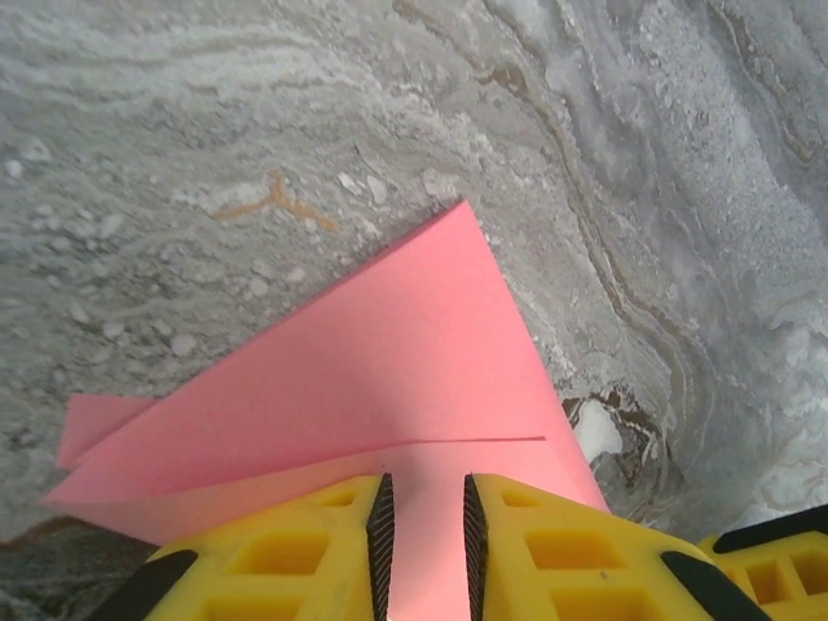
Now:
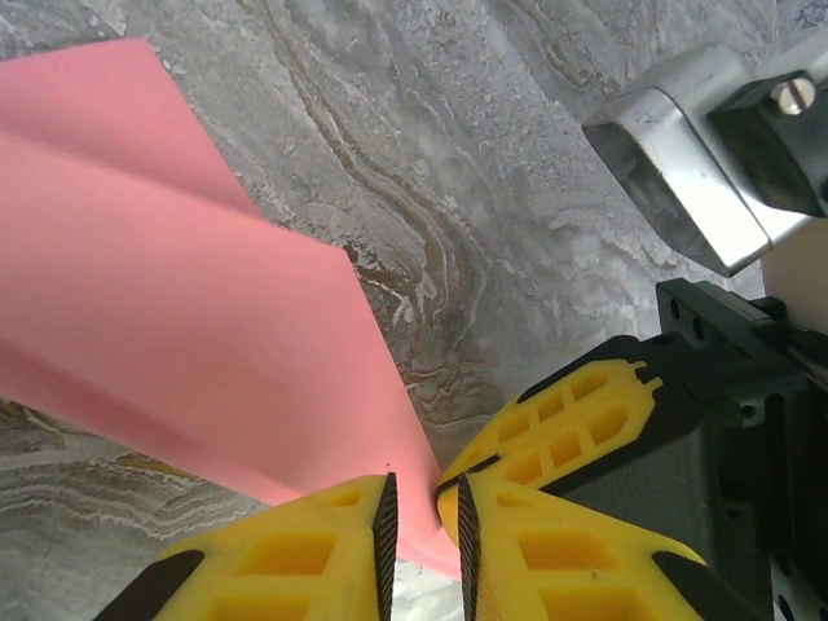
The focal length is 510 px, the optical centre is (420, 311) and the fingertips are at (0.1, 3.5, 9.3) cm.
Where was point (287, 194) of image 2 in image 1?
[571, 349]
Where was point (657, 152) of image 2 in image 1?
out of view
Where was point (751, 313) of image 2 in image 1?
out of view
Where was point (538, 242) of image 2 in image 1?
[759, 347]
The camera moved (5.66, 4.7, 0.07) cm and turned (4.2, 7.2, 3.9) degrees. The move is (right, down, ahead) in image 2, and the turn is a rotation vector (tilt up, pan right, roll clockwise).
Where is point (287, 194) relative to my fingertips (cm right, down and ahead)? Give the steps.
Match in image 1: (571, 349)
Lens distortion: small
Without the rotation = (571, 349) rotated by (-4.2, -7.2, -3.9) degrees = (508, 377)
Disparity in x = 508 − 287 = 221 px
Pixels from centre = 508 − 420 = 88 px
Depth = (focal length × move right − pixels from centre × move ahead) ÷ disparity = (510 × 5.66 − 88 × 0.07) ÷ 221 = (2886.6 − 6.16) ÷ 221 = 2880.44 ÷ 221 = 13.0 cm
Right of the camera = (x − centre x) × depth ÷ focal length = (287 − 420) × 13.0 ÷ 510 = -3.4 cm
Down from the camera = (y − centre y) × depth ÷ focal length = (194 − 311) × 13.0 ÷ 510 = -3.0 cm
From the fingertips = (right, down, depth) − fingertips = (-3.4, -3.0, 13.0) − (0.1, 3.5, 9.3) = (-3.5, -6.5, 3.7) cm
If I closed now, would that point be between the fingertips? no
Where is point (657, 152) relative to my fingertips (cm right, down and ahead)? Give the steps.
Match in image 1: out of view, so can't triangulate
Depth by eye ≈ 9.6 cm
Right of the camera = (x − centre x) × depth ÷ focal length = (657 − 420) × 9.6 ÷ 510 = 4.5 cm
Down from the camera = (y − centre y) × depth ÷ focal length = (152 − 311) × 9.6 ÷ 510 = -3.0 cm
From the fingertips = (right, down, depth) − fingertips = (4.5, -3.0, 9.6) − (0.1, 3.5, 9.3) = (4.4, -6.5, 0.3) cm
If I closed now, would that point be between the fingertips? no
